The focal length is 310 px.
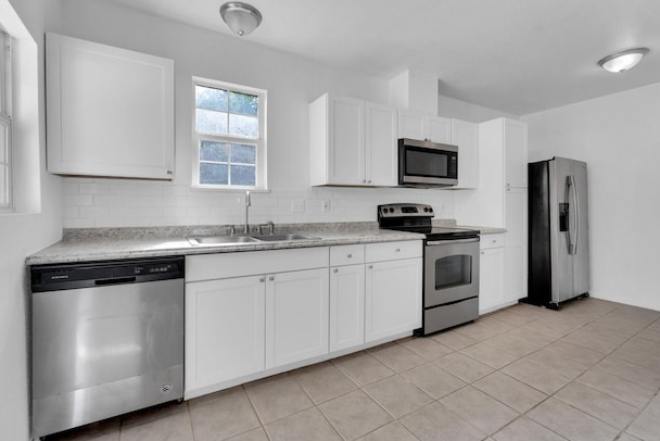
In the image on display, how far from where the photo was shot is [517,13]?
2.27 meters

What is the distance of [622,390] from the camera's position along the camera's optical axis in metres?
2.01

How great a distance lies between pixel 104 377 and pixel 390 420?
1.56m

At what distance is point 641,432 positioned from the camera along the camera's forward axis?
1.64 metres

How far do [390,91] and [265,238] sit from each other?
7.26 feet

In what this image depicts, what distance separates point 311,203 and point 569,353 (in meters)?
2.52

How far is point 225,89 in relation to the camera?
2649 mm

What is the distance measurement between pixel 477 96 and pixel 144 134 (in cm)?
386

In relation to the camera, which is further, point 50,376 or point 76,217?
point 76,217

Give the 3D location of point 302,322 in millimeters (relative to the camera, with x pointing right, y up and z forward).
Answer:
(-196, -719, 2185)

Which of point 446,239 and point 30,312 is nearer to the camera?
point 30,312

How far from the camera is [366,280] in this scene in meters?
2.46

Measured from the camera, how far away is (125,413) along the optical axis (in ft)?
5.65

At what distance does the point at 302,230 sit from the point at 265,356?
46.3 inches

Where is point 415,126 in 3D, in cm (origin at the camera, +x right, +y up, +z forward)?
(88, 97, 315)

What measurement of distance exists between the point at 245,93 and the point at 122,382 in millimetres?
2315

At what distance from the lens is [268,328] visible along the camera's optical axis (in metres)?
2.06

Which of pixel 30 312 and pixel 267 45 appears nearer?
pixel 30 312

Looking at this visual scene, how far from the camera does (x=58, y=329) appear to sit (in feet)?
4.97

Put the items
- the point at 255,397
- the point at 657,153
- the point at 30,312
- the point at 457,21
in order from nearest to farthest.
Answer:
the point at 30,312 < the point at 255,397 < the point at 457,21 < the point at 657,153

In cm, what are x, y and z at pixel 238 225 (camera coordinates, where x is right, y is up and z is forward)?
(-78, -4, 261)

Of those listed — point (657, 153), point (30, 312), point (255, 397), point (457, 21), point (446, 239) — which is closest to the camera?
point (30, 312)

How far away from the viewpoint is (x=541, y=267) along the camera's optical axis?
3.68 metres
